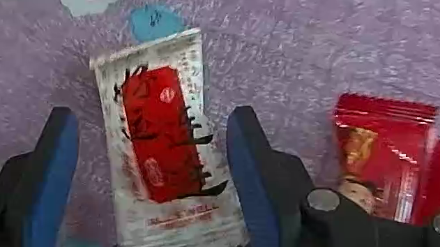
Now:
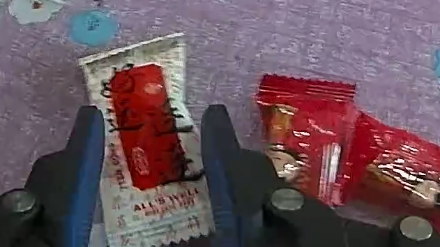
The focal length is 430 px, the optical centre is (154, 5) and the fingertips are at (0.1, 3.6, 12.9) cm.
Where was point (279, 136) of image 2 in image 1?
[355, 165]
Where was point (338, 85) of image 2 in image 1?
[419, 106]
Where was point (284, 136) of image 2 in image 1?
[361, 165]
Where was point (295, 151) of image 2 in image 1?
[372, 184]
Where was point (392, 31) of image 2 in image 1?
out of view
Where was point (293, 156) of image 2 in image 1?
[369, 190]
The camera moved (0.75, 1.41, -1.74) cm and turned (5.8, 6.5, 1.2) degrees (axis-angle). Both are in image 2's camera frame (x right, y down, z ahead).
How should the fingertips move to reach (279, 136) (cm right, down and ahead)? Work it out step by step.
Same point in image 1: (355, 165)
Lens distortion: too large to triangulate
Depth ≈ 12.0 cm
Right of the camera ≈ 3.7 cm
Down from the camera ≈ 3.9 cm
From the fingertips = (right, down, depth) − fingertips = (3.7, 3.9, 12.0) − (0.1, 3.6, 12.9) = (3.6, 0.3, -0.9) cm
Is that point where the fingertips would close? maybe
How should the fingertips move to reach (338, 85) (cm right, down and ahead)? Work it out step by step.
Same point in image 1: (419, 106)
Lens distortion: too large to triangulate
Depth ≈ 13.2 cm
Right of the camera ≈ 6.1 cm
Down from the camera ≈ 2.7 cm
From the fingertips = (right, down, depth) − fingertips = (6.1, 2.7, 13.2) − (0.1, 3.6, 12.9) = (6.0, -0.9, 0.3) cm
Is that point where the fingertips would close? no
